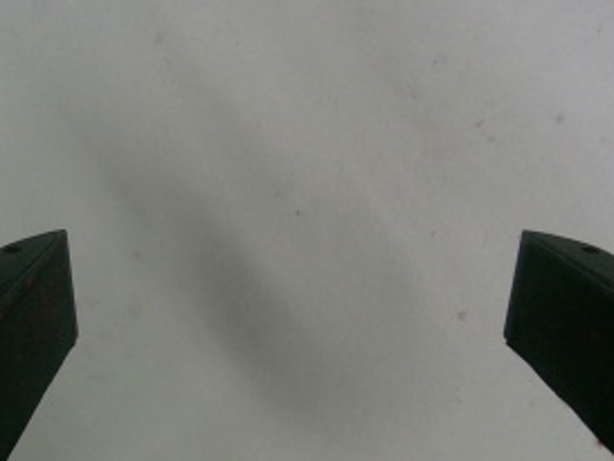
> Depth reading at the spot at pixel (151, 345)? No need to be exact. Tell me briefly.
6 inches or so.
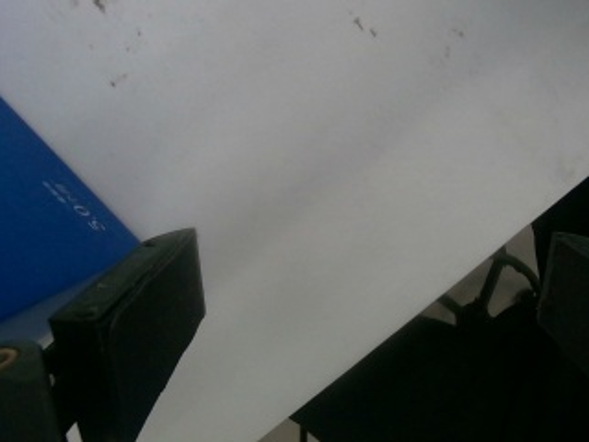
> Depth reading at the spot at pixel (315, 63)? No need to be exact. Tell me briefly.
9 inches or so.
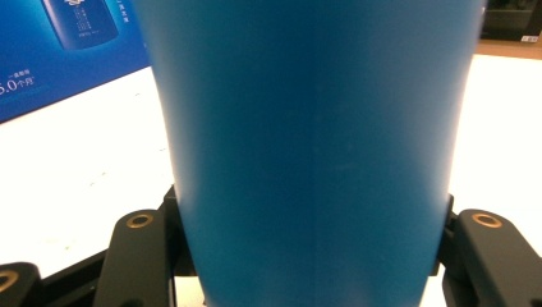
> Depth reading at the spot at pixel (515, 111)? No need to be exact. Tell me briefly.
8 inches or so.
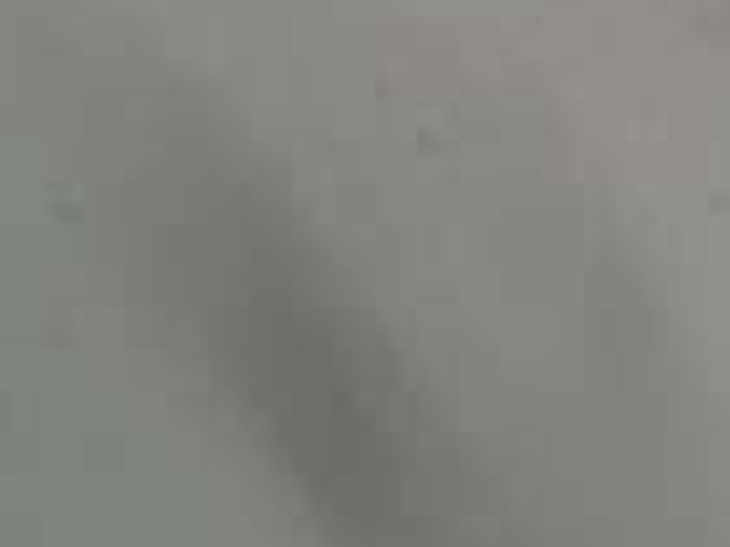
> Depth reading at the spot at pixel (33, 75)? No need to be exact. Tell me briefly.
6 inches or so.
